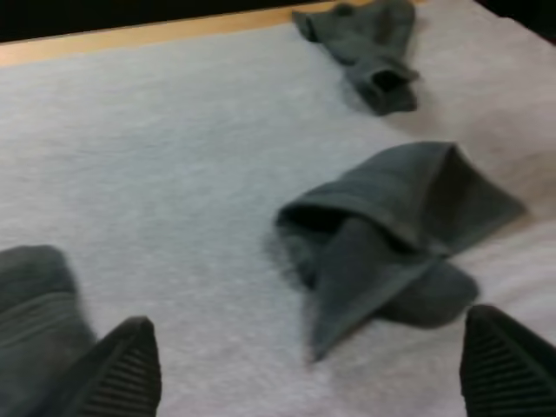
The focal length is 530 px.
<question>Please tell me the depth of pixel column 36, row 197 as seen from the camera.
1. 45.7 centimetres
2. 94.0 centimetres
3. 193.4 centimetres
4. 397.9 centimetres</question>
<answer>1</answer>
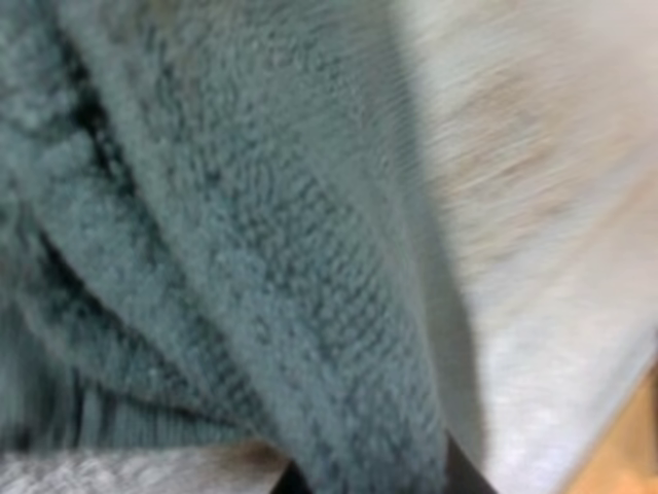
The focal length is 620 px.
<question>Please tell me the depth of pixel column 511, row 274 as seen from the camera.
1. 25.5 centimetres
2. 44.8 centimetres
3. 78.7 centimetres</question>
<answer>1</answer>
